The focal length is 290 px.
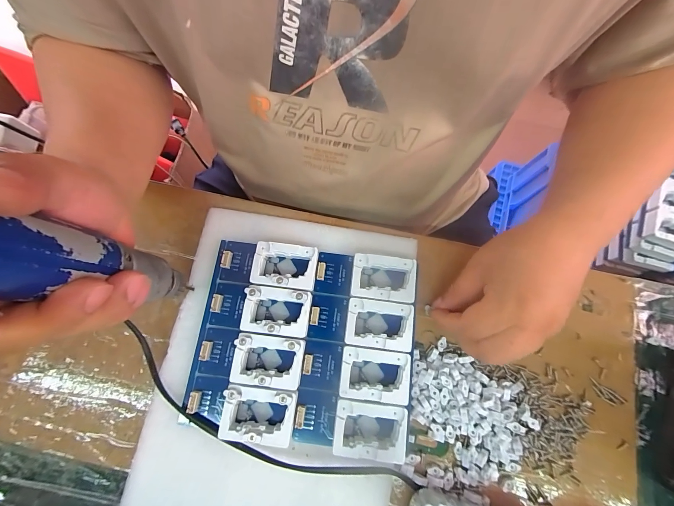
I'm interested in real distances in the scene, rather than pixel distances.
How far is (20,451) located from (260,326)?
0.232 meters

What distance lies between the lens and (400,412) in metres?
0.230

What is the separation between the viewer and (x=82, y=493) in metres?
0.241

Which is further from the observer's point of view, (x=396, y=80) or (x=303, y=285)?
(x=303, y=285)

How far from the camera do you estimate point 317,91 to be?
0.767 ft

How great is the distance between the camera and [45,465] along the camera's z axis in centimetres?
24.6

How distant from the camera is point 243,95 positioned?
0.244m

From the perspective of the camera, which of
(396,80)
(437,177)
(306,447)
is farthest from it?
(437,177)

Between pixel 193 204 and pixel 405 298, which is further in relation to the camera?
pixel 193 204

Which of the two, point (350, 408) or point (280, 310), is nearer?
point (350, 408)

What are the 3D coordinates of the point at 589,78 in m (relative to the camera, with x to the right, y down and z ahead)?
(0.235, -0.162, 0.267)

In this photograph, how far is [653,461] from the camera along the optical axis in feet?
0.820

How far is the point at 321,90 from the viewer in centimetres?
23.2

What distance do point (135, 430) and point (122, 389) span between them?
36 mm

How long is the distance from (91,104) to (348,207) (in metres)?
0.234

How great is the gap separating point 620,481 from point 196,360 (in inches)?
14.74

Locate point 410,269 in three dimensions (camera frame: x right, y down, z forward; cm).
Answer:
(6.6, 1.5, 26.0)

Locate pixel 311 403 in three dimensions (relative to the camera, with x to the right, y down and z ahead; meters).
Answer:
(-0.022, 0.128, 0.244)

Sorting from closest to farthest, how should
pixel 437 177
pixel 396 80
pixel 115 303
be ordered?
1. pixel 115 303
2. pixel 396 80
3. pixel 437 177

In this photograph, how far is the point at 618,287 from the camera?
28.0cm

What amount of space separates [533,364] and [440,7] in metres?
0.287

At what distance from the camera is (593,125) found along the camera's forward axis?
24.6 centimetres

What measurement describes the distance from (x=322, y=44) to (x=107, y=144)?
6.89 inches
